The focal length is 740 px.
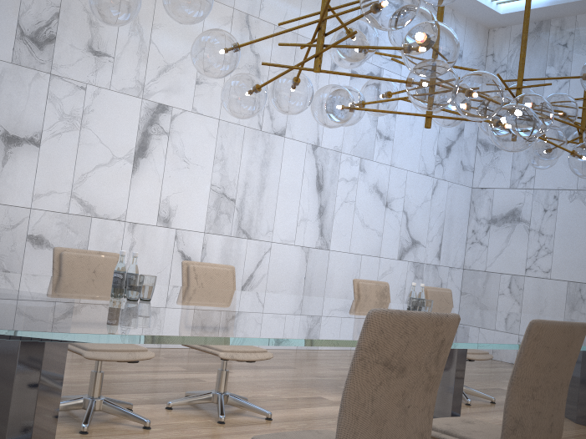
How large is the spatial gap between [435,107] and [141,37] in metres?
4.14

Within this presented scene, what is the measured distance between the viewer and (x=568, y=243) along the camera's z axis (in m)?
10.4

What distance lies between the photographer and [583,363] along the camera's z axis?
21.6 ft

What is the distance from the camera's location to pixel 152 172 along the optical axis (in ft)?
24.5

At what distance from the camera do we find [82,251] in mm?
4673

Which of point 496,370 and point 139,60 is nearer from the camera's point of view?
point 139,60

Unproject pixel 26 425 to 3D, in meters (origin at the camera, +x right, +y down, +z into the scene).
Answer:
(-0.97, 0.75, 2.66)

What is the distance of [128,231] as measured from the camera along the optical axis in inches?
288

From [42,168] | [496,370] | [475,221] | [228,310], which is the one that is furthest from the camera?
[475,221]

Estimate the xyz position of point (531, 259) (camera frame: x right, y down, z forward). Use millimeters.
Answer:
(3356, 569, 10706)

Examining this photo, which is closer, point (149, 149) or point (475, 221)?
point (149, 149)

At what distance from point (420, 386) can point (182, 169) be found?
5519 millimetres

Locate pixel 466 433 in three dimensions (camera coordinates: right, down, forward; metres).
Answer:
(0.74, 0.92, 3.25)

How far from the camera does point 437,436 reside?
325cm

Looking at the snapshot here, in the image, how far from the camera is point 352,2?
4.06 meters

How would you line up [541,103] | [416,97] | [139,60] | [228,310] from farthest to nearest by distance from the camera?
[139,60] → [541,103] → [416,97] → [228,310]

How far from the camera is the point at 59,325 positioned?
7.03ft

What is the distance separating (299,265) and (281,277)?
12.8 inches

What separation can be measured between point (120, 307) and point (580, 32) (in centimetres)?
949

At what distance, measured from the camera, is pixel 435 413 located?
4.54m

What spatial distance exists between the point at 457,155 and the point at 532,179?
3.63 ft

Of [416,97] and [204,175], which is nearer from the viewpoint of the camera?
[416,97]

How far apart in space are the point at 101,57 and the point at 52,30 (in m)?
0.54
